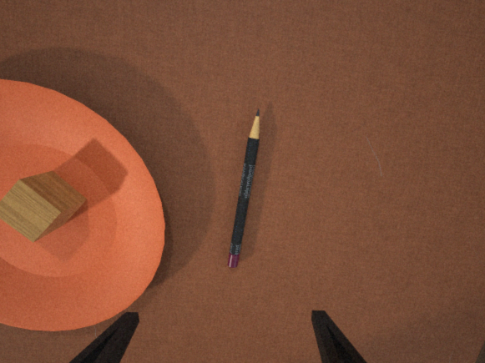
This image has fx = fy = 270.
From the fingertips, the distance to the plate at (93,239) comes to 6.4 in.
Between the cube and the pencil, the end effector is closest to the pencil.
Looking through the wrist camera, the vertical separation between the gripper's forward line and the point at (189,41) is 4.5 in up.
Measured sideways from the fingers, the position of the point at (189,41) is 1.3 in to the left.
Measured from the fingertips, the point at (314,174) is 5.5 in away.
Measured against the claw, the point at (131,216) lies left.
